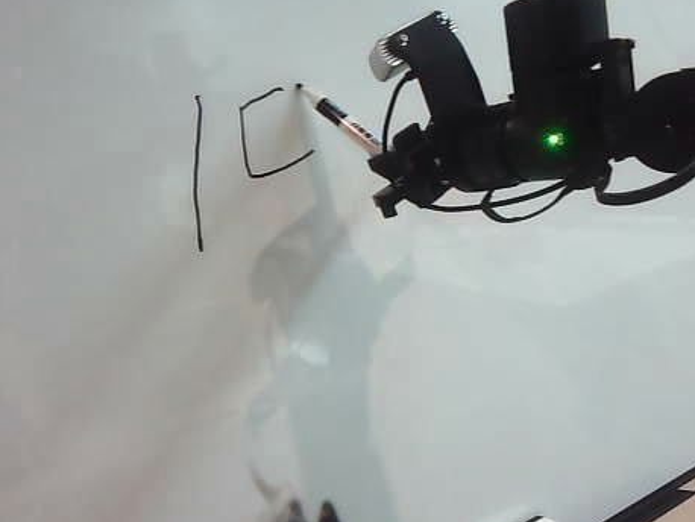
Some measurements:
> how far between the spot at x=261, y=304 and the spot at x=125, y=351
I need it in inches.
I'd say 4.7 inches.
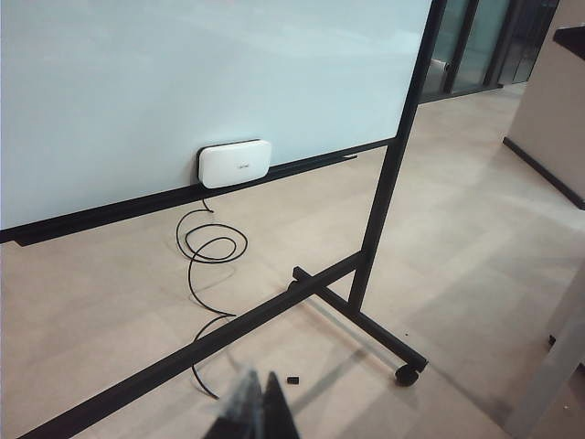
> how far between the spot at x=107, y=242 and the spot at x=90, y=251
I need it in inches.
I'd say 3.1 inches.
